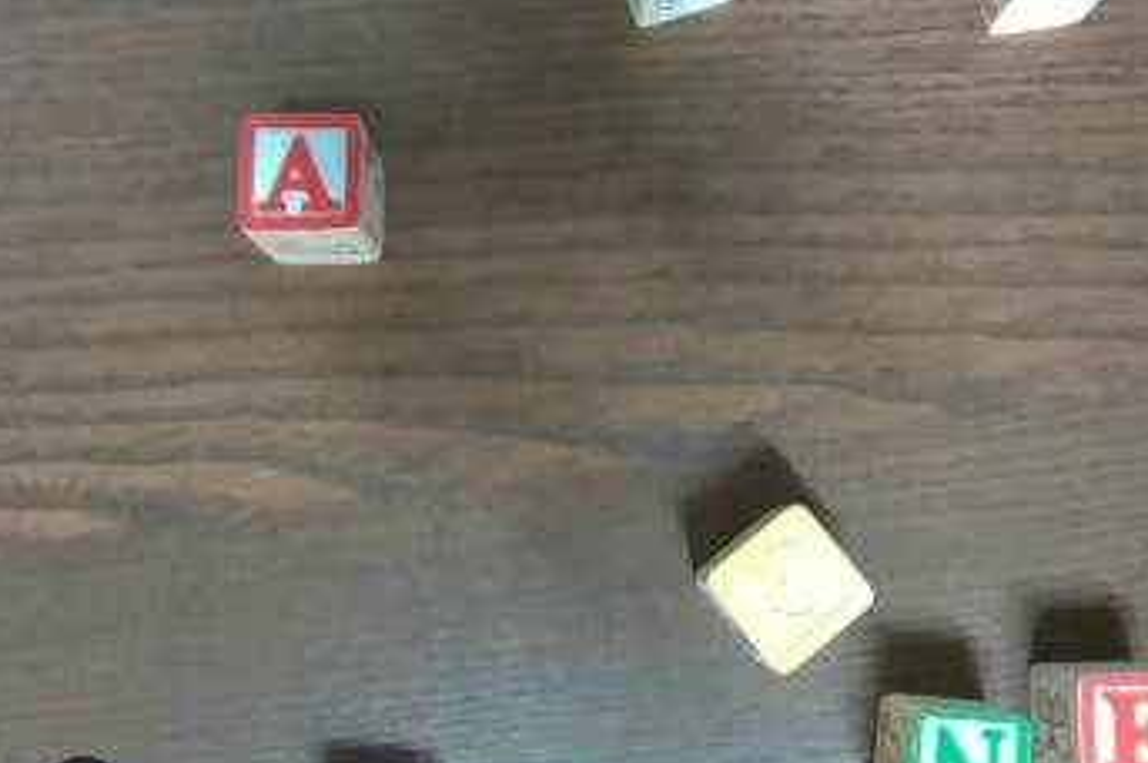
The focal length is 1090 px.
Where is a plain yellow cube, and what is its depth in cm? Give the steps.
Position in the image: (784, 587)
Edge pixels: (741, 532), (829, 642)
Size in the image = √((829 - 741)² + (642 - 532)²) = 141 px
Physical size ≈ 3.3 cm
Distance from the camera = focal length · physical size / size in the image = 1090 · 3.3 / 141 = 25.5 cm
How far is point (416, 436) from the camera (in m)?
0.29
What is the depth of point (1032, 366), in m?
0.30
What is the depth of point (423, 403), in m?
0.29
